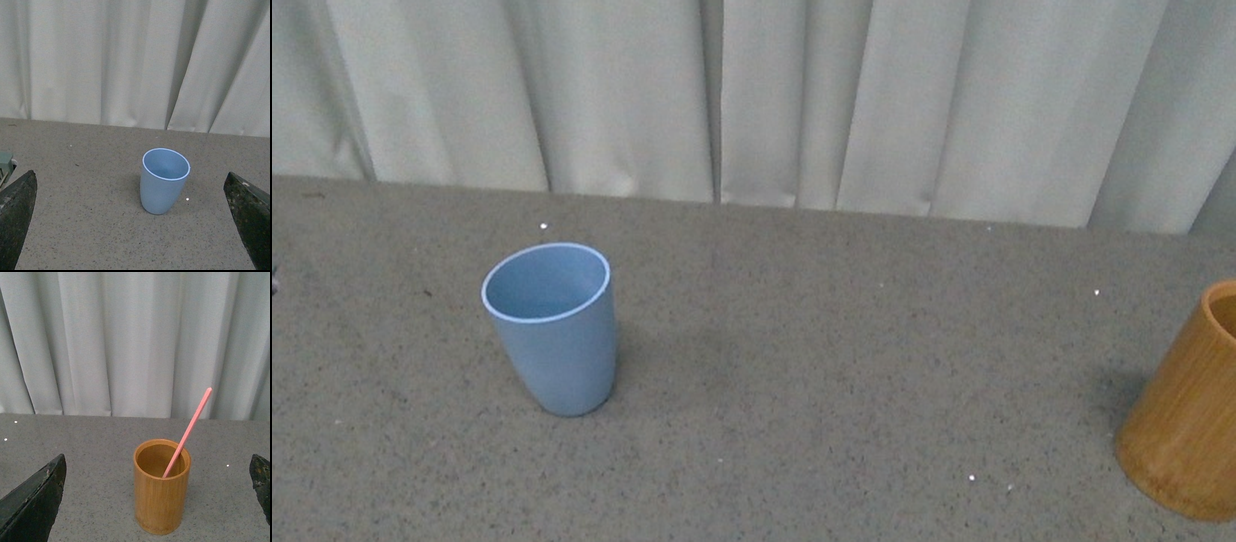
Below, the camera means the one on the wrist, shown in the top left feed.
how far till the fingertips are even with the blue cup near x=165, y=180
Answer: About 184 mm.
Could you tell me how far to the left or right the blue cup near x=165, y=180 is from the fingers?
Answer: About 77 mm right, I think.
